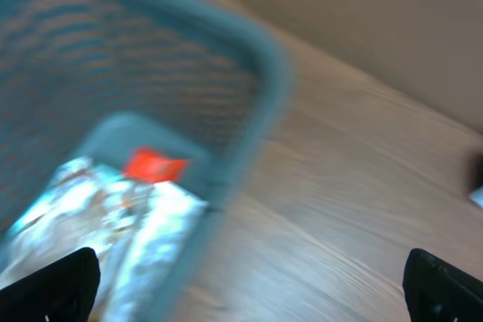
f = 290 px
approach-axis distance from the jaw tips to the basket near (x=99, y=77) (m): 0.364
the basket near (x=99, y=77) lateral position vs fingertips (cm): left: 21.7
